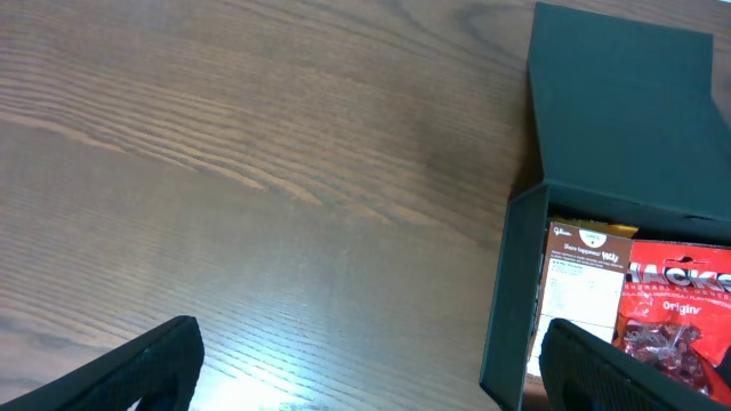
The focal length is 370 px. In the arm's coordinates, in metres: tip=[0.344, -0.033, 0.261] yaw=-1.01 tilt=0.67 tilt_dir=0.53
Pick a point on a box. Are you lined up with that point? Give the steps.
Box: pixel (633, 129)
Where the gripper would land, going straight down: (360, 299)
Error right in the image ≈ 0.259 m
Error up in the image ≈ 0.161 m
Image right, in the arm's axes = (cos(yaw), sin(yaw)) = (cos(-1.01), sin(-1.01)) = (0.532, -0.847)
Image up, in the arm's axes = (-sin(yaw), cos(yaw)) = (0.847, 0.532)
Move = error right · image right + error up · image up = 0.259 · (0.532, -0.847) + 0.161 · (0.847, 0.532) = (0.274, -0.134) m
New position = tip + move = (0.344, -0.033) + (0.274, -0.134) = (0.618, -0.167) m
Length of the move = √(0.274² + (-0.134)²) = 0.305 m
Lined up (within 0.02 m)? 0.305 ≥ 0.02, so no
